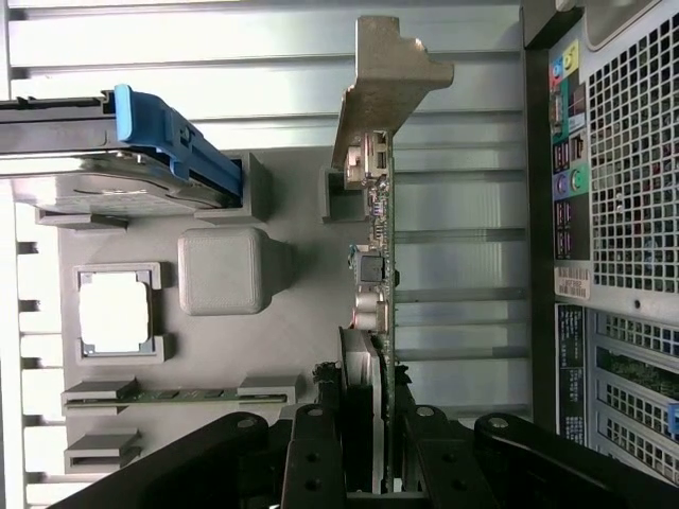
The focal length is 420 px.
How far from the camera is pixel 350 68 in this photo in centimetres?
27.9

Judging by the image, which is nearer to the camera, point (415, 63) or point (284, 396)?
point (415, 63)

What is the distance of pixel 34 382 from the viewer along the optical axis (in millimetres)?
287

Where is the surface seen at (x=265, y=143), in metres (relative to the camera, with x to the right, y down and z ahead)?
(-0.049, -0.078, 0.282)

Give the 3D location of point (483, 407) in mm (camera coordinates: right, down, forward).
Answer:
(97, 99, 279)

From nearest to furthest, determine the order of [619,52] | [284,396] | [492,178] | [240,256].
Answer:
[240,256], [619,52], [284,396], [492,178]

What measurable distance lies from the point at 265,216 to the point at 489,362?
0.177m

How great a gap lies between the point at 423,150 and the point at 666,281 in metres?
0.156

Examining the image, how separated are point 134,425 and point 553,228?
11.91 inches

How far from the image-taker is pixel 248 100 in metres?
0.282

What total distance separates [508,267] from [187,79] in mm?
252

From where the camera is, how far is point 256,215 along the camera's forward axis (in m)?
0.246

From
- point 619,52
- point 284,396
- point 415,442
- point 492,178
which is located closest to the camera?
point 415,442

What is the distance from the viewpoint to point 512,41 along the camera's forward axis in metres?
0.274

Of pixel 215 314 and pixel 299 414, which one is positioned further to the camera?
pixel 215 314

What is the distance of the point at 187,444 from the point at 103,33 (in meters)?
0.304

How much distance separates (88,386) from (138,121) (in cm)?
21.4

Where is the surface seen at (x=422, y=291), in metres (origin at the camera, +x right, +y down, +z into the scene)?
(0.056, 0.021, 0.280)

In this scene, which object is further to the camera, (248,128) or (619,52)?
(248,128)

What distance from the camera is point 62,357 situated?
0.941 ft

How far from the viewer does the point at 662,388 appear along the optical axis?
199 mm

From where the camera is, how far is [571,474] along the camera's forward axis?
0.272 ft

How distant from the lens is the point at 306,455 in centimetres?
8.5
